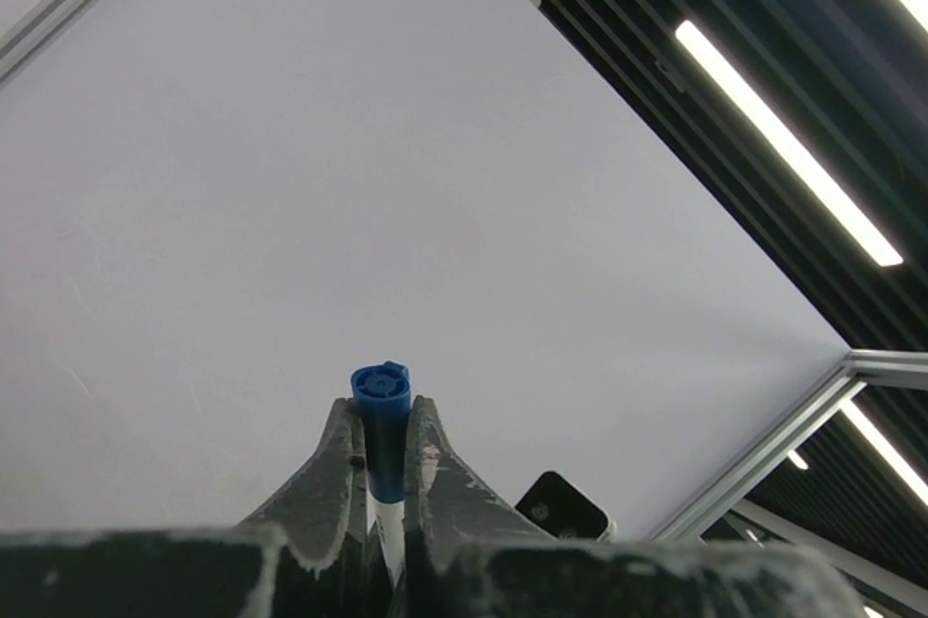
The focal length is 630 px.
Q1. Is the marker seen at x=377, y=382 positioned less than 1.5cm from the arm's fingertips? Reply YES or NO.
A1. NO

